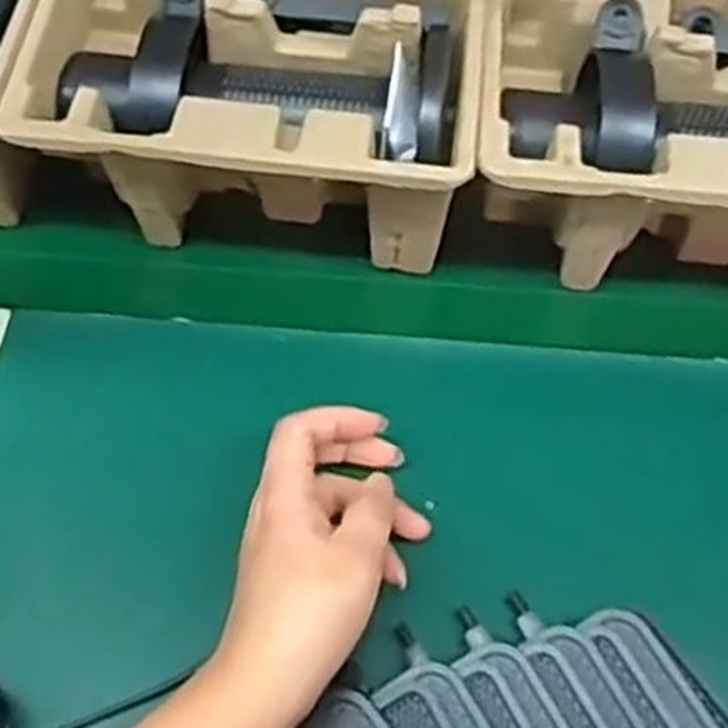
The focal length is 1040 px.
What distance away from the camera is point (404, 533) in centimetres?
48.0

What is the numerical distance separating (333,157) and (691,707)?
273 millimetres

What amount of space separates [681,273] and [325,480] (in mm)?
244

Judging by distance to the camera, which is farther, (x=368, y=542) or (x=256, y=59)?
(x=256, y=59)

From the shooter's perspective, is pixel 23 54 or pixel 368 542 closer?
pixel 368 542

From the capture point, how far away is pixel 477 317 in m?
0.606

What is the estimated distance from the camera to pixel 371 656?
466mm

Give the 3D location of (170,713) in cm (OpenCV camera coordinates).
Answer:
(-7.3, 12.9, 40.3)

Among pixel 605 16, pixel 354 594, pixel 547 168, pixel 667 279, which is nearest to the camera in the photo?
pixel 354 594

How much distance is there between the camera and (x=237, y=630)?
41.9 cm

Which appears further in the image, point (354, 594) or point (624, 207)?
point (624, 207)

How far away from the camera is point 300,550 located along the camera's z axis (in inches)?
16.29

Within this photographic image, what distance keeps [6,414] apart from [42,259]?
0.308ft

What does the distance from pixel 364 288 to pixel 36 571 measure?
0.233 meters

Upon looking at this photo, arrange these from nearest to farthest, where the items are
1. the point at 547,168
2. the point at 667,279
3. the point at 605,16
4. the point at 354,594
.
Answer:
1. the point at 354,594
2. the point at 547,168
3. the point at 605,16
4. the point at 667,279

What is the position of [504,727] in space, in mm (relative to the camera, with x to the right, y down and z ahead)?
(54, 141, 434)

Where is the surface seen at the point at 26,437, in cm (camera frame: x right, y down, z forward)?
(-16.8, 3.6, 51.9)

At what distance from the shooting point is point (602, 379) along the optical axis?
543 mm

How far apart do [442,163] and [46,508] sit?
25.1 cm

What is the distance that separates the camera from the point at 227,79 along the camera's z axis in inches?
20.25

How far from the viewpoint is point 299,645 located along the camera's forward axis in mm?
406

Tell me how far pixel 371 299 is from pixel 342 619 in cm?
22.8

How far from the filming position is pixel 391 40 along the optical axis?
0.516 metres
